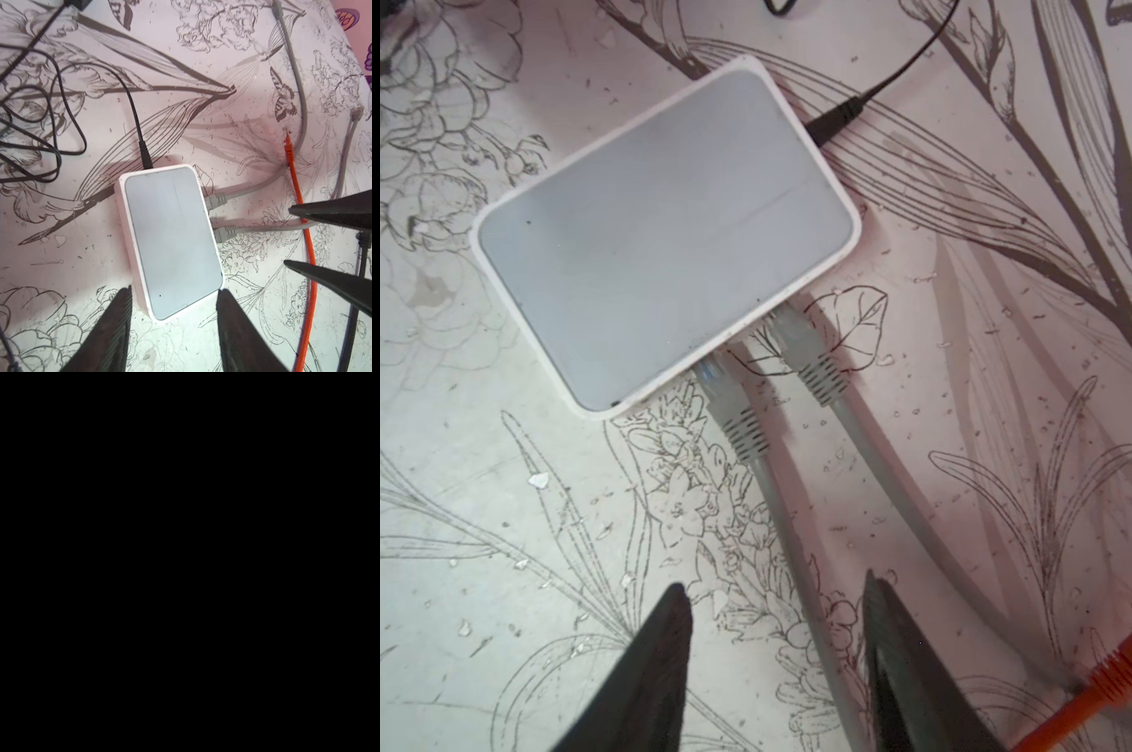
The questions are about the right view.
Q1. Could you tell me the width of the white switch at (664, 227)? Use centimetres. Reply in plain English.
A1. The width of the white switch at (664, 227) is 6.9 centimetres.

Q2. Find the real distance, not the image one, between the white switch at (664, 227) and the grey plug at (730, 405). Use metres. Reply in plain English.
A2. The 3D distance between the white switch at (664, 227) and the grey plug at (730, 405) comes to 0.055 metres.

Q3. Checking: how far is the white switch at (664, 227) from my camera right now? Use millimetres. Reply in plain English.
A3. The distance from the camera to the white switch at (664, 227) is 128 millimetres.

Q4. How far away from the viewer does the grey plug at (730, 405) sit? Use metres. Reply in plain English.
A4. The grey plug at (730, 405) appears at a camera distance of 0.137 metres.

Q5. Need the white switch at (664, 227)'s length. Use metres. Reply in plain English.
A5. Based on the photo, the length of the white switch at (664, 227) is estimated at 0.104 metres.

